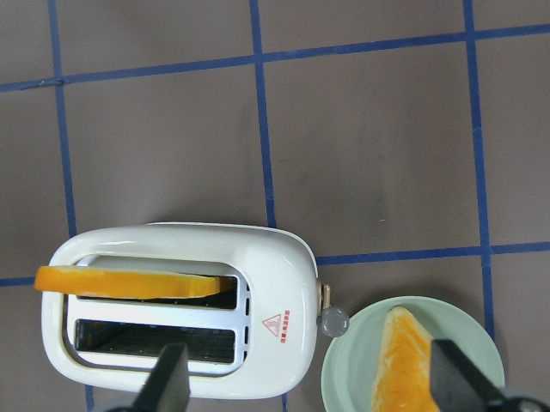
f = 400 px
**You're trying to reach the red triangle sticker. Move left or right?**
Left

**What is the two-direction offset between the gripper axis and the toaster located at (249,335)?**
Left 0.03 metres, down 0.06 metres

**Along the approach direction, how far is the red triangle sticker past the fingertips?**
~0.14 metres

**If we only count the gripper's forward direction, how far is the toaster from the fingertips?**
~0.14 metres

